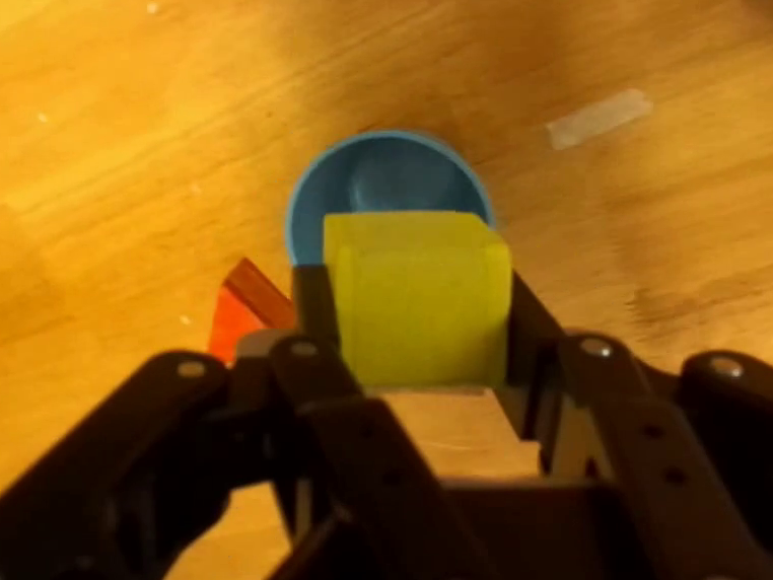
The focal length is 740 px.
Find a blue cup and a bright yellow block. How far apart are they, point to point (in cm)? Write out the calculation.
Blue cup: at (392, 170), depth ≈ 33.0 cm
Bright yellow block: at (419, 264), depth ≈ 14.4 cm
Offset in the image plane ≈ 4.6 cm
Depth offset = 33.0 - 14.4 = 18.6 cm
Total distance = √(offset in the image plane² + depth offset²) = √(4.6² + 18.6²) = 19.2 cm
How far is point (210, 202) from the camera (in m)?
0.381
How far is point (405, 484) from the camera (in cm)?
8.7
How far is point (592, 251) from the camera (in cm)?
33.5
